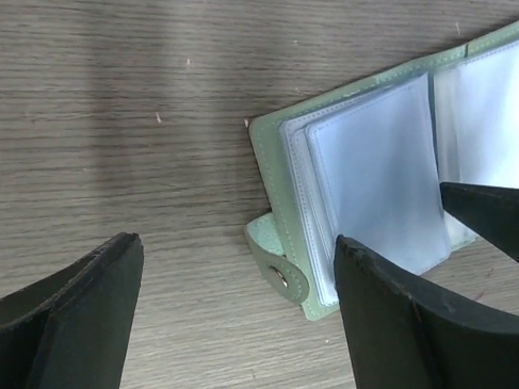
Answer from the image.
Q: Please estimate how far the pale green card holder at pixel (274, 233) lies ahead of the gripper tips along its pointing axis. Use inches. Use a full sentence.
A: Projected onto the approach axis, the distance from the fingertips to the pale green card holder at pixel (274, 233) comes to 1.0 in.
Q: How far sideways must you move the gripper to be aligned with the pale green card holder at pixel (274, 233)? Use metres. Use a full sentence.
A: Measured sideways from the fingers, the position of the pale green card holder at pixel (274, 233) is 0.016 m right.
